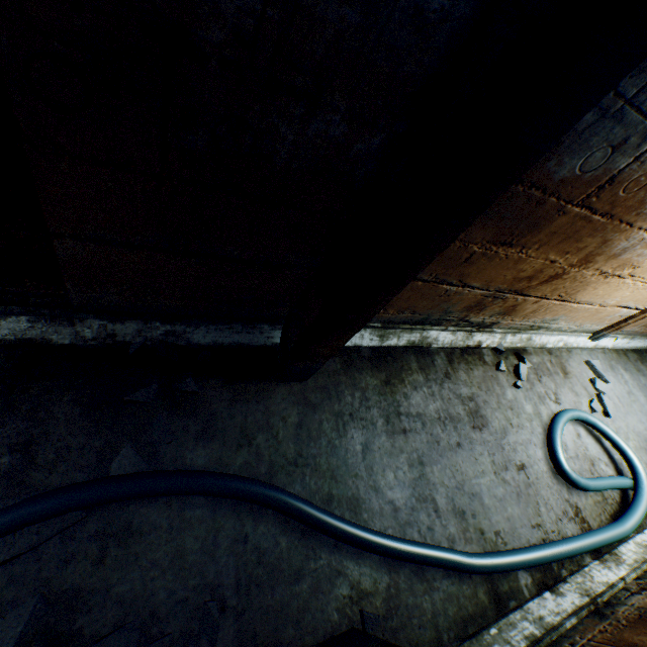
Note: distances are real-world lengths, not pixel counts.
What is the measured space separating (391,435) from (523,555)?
93 cm

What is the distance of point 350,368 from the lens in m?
2.04

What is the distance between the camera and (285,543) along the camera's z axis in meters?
1.41

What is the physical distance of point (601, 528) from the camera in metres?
2.13

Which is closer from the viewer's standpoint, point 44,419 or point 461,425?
point 44,419

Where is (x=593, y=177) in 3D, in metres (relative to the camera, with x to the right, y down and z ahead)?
(1.10, -0.59, 1.32)

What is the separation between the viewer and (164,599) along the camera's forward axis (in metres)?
1.16

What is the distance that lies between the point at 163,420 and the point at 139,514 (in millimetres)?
355

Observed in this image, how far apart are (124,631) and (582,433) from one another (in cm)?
331

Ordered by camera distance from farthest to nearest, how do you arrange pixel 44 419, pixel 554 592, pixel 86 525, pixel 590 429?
1. pixel 590 429
2. pixel 554 592
3. pixel 44 419
4. pixel 86 525

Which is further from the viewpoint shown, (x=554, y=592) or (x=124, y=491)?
(x=554, y=592)

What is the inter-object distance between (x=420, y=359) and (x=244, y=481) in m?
1.48

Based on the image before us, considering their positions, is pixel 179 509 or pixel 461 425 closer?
pixel 179 509

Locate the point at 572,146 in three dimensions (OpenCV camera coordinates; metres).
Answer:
(0.89, -0.63, 1.15)

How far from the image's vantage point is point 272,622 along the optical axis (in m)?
1.26

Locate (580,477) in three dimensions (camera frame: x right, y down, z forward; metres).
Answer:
(1.83, 1.10, 2.30)

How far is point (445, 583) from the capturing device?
1.61m

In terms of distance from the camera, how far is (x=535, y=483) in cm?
222

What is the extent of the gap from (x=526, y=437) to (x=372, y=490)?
1.45 metres

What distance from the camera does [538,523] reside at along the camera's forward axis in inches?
81.0

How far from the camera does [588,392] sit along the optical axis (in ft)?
10.2

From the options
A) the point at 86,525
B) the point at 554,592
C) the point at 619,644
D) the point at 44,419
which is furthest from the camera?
the point at 554,592

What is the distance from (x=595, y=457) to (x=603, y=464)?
8 cm
